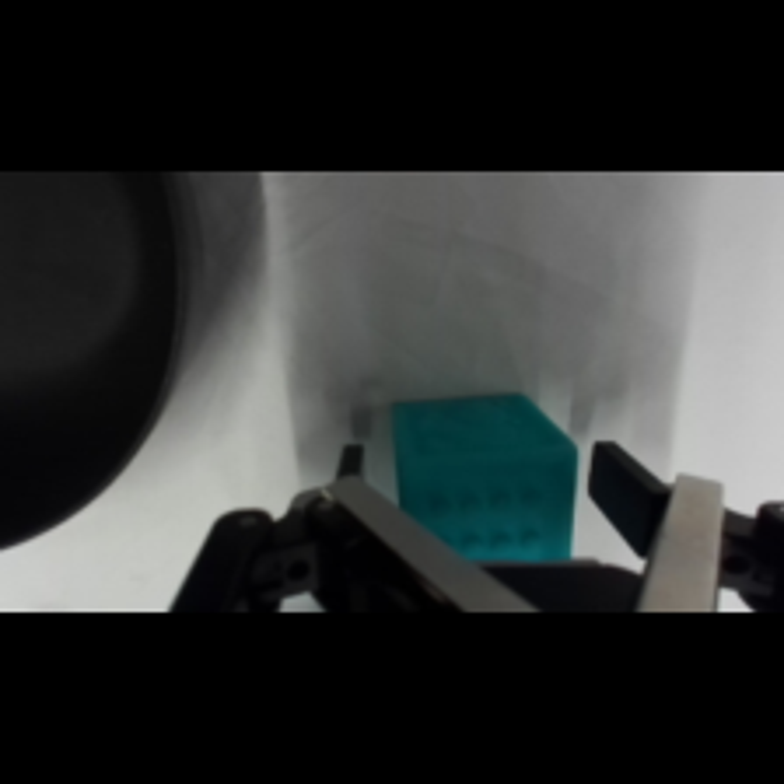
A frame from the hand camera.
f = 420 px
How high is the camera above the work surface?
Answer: 159 mm
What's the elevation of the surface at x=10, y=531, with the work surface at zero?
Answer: 60 mm
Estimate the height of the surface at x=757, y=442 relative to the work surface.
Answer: 0 mm
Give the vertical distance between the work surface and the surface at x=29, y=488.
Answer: 46 mm
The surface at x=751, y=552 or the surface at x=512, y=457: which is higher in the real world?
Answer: The surface at x=751, y=552
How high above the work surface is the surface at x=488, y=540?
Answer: 46 mm
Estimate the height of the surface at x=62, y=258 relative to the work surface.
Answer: 0 mm
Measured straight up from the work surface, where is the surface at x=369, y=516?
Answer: 74 mm
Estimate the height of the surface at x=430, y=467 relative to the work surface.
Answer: 44 mm
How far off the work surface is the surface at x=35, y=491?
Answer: 48 mm
